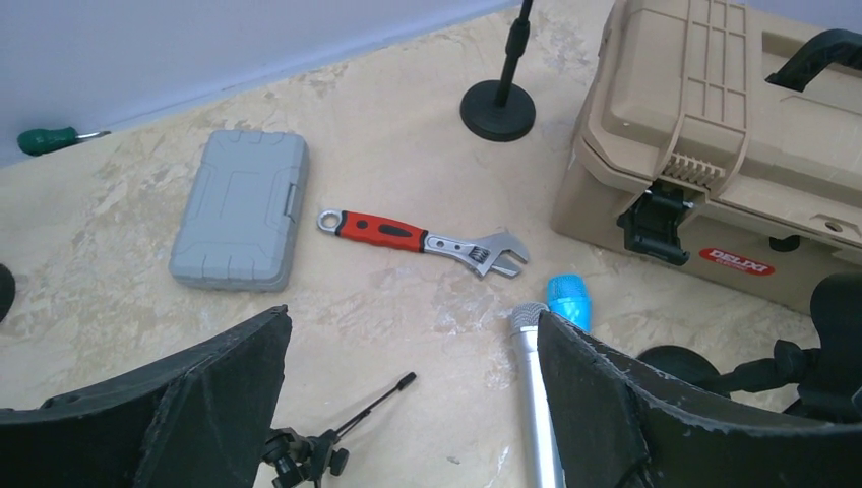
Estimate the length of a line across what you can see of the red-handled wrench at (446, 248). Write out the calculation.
True size ≈ 23.9 cm
Opposite edges: (329, 232), (527, 259)
Size in pixels = √((527 - 329)² + (259 - 232)²) = 200 px
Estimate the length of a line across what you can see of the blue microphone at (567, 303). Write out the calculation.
True size ≈ 4.5 cm
Opposite edges: (548, 303), (591, 303)
Size in pixels = 591 - 548 = 43 px
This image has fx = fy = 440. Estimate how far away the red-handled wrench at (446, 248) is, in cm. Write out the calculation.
Depth = focal length × true size / size in pixels = 440 × 23.9 / 200 = 52.6 cm
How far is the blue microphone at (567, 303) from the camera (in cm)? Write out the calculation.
Depth = focal length × true size / size in pixels = 440 × 4.5 / 43 = 46.0 cm
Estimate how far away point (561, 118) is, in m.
0.646
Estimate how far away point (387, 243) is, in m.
0.519
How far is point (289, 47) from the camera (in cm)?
63.9
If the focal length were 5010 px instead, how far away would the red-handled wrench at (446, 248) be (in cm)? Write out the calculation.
Depth = focal length × true size / size in pixels = 5010 × 23.9 / 200 = 598.7 cm
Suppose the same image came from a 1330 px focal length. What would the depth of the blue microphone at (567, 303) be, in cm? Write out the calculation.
Depth = focal length × true size / size in pixels = 1330 × 4.5 / 43 = 139.2 cm
